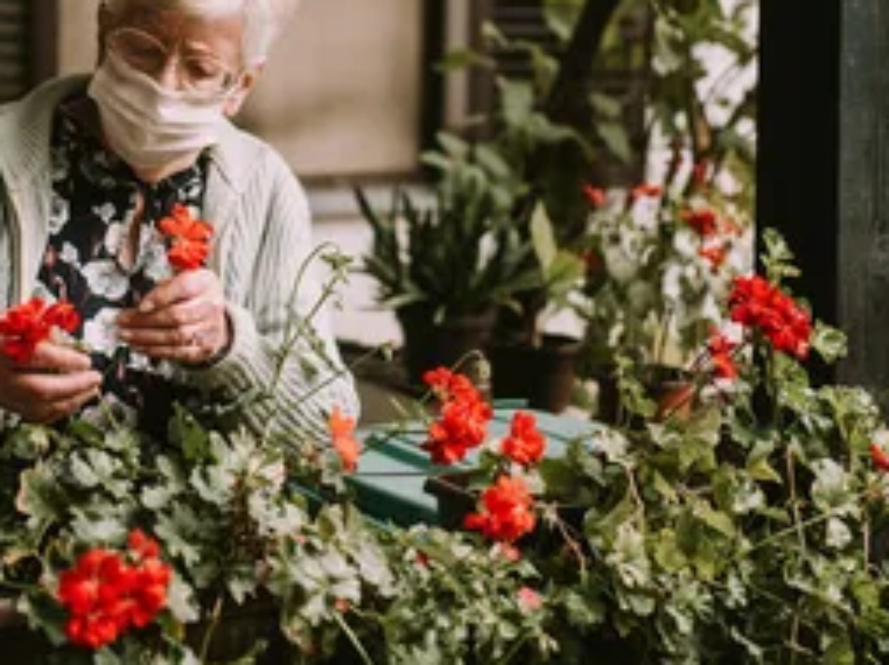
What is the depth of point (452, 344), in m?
3.668
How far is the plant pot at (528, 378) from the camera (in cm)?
352.3
